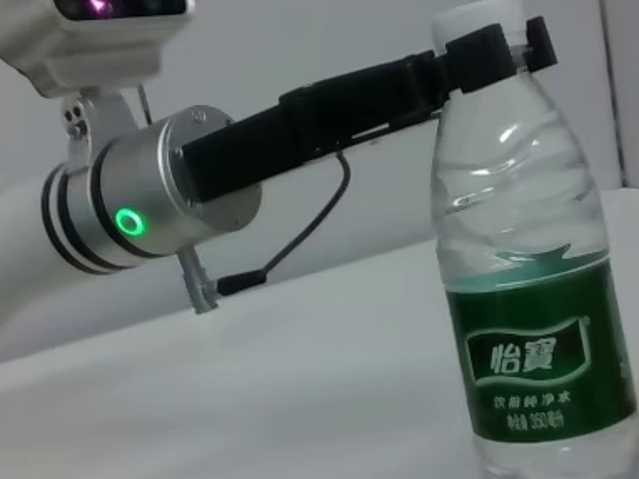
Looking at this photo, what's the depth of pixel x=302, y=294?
approximately 84.6 centimetres
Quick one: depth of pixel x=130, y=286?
approximately 88.0 centimetres
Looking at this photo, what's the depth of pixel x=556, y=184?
approximately 35.7 centimetres
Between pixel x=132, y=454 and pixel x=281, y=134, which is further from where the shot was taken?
pixel x=132, y=454
